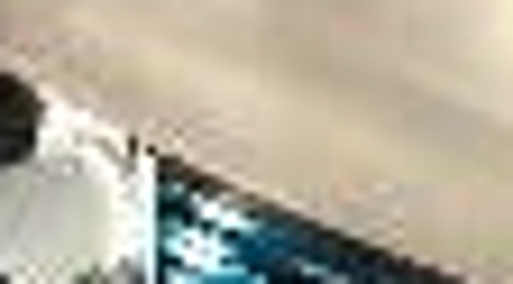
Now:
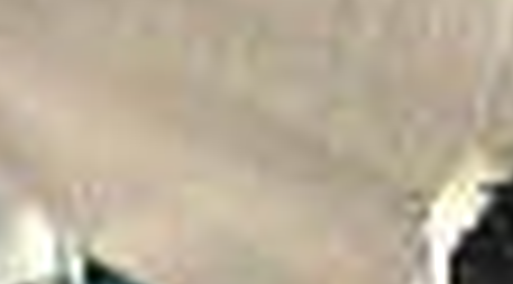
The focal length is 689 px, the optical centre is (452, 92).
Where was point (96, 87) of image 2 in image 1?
[272, 66]
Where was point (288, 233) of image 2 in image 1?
[395, 149]
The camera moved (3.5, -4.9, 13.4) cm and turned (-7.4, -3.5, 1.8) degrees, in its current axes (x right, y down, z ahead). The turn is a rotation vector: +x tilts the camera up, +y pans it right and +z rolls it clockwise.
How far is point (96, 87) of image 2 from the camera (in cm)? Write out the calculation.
Match in image 1: (272, 66)
Lens distortion: too large to triangulate
Depth by eye ≈ 18.1 cm
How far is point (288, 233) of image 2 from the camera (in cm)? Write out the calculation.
Match in image 1: (395, 149)
Lens distortion: small
With the camera's turn undone = (395, 149) rotated by (7.4, 3.5, -1.8) degrees = (438, 61)
Shift in y = 61 − 233 = -172 px
Pixels from centre = 61 − 92 = -31 px
Depth = (focal length × move down − pixels from centre × move ahead) / shift = (689 × (-4.9) − (-31) × 13.4) / (-172) = (-3376.1 − (-415.4)) / (-172) = -2960.7 / (-172) = 17.2 cm
